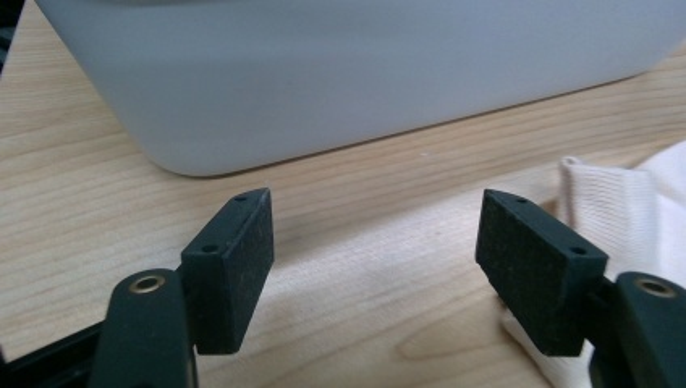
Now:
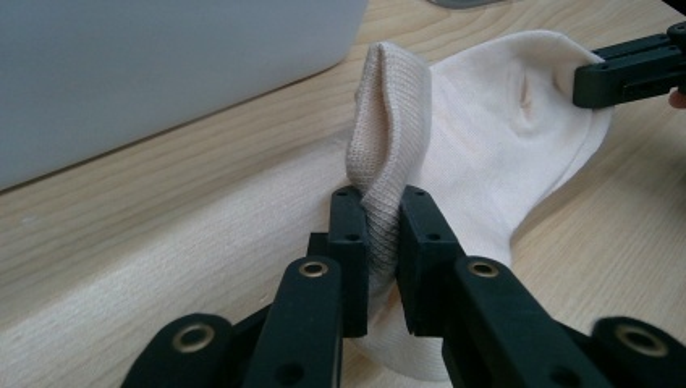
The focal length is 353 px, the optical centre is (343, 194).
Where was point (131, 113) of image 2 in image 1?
[509, 85]
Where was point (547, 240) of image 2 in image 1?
out of view
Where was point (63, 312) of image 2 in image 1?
[463, 224]
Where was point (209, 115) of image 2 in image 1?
[536, 101]
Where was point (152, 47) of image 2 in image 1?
[567, 28]
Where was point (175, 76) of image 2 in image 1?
[555, 57]
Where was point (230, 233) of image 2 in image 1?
hidden
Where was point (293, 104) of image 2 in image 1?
[607, 102]
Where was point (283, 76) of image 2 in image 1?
[605, 75]
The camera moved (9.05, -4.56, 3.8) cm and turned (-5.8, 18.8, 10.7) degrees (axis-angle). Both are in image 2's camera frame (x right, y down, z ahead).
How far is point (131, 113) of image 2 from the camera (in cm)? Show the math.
In image 1: (509, 85)
Lens distortion: small
Corrected for the turn = (509, 85) rotated by (5.8, -18.8, -10.7) degrees = (362, 38)
Shift in x = 362 - 131 = 231 px
Pixels from centre = 362 - 343 = 19 px
Depth = (focal length · move right - pixels from centre · move ahead) / shift = (353 · 9.05 - 19 · 3.8) / 231 = (3194.65 - 72.2) / 231 = 3122.45 / 231 = 13.5 cm
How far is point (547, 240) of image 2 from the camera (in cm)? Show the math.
In image 1: out of view, so can't triangulate
Depth by eye ≈ 17.8 cm
